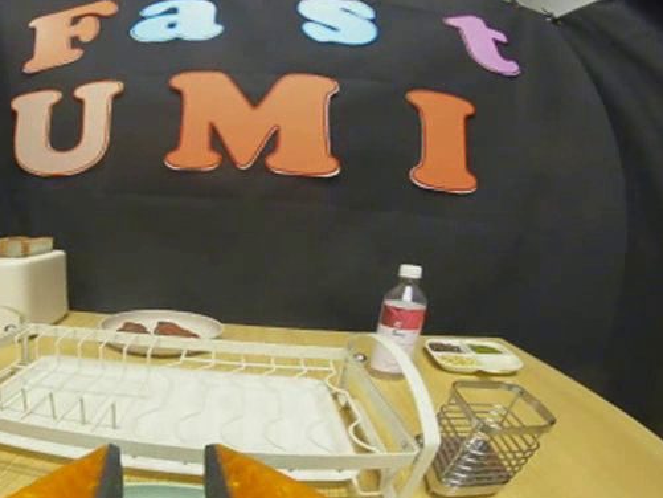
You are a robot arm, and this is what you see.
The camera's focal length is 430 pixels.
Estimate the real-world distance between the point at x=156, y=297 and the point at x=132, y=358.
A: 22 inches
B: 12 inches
B
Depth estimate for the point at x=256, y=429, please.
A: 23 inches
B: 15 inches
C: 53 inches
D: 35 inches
B
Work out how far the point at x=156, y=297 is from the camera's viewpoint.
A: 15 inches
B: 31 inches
B
